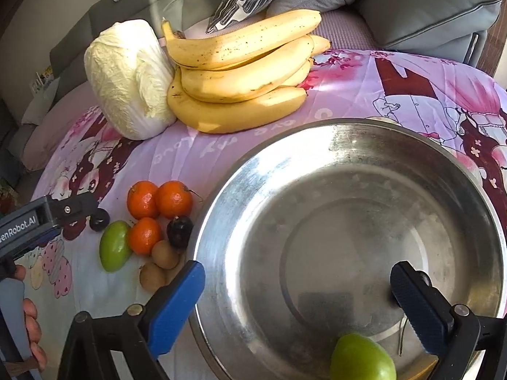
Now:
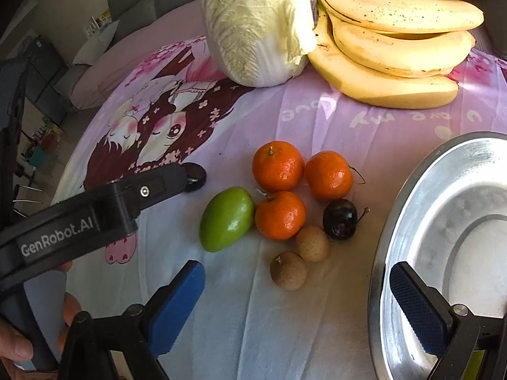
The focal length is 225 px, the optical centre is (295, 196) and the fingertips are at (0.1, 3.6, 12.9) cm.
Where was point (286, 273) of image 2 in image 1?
[144, 277]
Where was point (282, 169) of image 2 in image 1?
[140, 201]
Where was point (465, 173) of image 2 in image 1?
[290, 168]
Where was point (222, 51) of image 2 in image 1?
[109, 117]
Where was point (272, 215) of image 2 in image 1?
[133, 236]
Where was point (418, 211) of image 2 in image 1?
[231, 214]
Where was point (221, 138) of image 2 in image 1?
[118, 186]
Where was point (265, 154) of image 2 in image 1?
[131, 192]
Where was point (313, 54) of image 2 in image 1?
[171, 104]
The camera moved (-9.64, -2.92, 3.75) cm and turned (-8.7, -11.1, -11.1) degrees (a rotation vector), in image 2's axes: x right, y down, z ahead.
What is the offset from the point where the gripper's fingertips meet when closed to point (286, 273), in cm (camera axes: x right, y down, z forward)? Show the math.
In image 1: (144, 277)
Lens distortion: too large to triangulate
Depth by eye ~ 13.8 cm
Right of the camera ~ -0.6 cm
Down from the camera ~ 4.9 cm
From the fingertips = (right, down, depth) - fingertips = (-0.6, 4.9, 13.8) - (0.1, 3.6, 12.9) = (-0.7, 1.3, 0.9) cm
Would closing now pinch that exact spot? maybe
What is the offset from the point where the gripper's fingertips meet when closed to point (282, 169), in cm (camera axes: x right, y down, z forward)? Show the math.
In image 1: (140, 201)
Lens distortion: too large to triangulate
Depth by eye ~ 15.9 cm
Right of the camera = (x - centre x) * depth / focal length = (282 - 295) * 15.9 / 225 = -0.9 cm
Down from the camera = (y - centre y) * depth / focal length = (169 - 196) * 15.9 / 225 = -1.9 cm
From the fingertips = (right, down, depth) - fingertips = (-0.9, -1.9, 15.9) - (0.1, 3.6, 12.9) = (-1.0, -5.5, 3.0) cm
Would closing now pinch that exact spot? no
